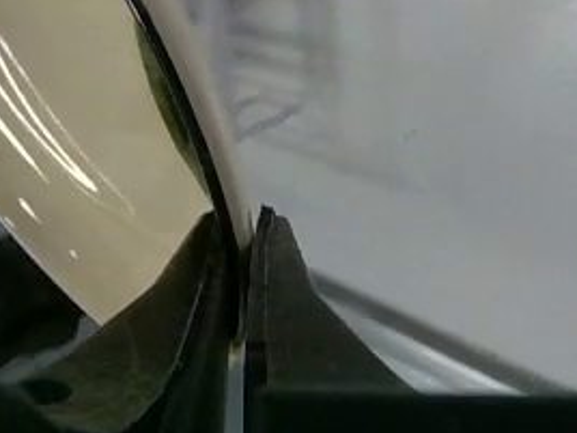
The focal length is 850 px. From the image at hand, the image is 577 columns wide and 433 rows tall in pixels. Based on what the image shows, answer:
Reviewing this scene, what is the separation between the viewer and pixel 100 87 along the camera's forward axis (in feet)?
0.580

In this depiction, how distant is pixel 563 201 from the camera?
36.3 cm

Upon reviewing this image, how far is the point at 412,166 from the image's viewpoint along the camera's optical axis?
0.420 m

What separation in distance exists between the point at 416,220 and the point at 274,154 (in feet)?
0.343

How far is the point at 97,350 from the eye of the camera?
0.285 ft

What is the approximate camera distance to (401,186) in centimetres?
43.2

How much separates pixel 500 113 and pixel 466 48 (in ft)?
0.105

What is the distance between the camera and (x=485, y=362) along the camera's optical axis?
0.441 metres

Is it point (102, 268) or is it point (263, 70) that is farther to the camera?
point (263, 70)

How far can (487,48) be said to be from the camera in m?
0.358

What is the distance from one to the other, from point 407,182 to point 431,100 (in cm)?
5.0

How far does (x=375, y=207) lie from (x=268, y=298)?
35.5cm

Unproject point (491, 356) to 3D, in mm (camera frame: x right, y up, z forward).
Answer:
(102, -70, 436)

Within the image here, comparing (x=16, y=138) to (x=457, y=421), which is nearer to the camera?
(x=457, y=421)

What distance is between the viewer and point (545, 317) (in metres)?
0.399

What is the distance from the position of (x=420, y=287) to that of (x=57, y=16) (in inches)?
12.39

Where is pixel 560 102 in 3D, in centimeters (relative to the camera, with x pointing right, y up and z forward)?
(11.1, 4.7, 34.3)

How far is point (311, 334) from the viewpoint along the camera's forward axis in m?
0.091

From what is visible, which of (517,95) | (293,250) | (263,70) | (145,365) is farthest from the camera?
(263,70)

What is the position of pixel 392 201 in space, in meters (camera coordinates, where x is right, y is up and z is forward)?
(0.054, 0.008, 0.441)

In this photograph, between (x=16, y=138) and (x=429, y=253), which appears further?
(x=429, y=253)

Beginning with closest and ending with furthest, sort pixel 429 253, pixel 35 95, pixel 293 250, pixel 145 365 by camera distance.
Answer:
pixel 145 365, pixel 293 250, pixel 35 95, pixel 429 253

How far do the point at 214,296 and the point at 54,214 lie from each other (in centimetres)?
11.9
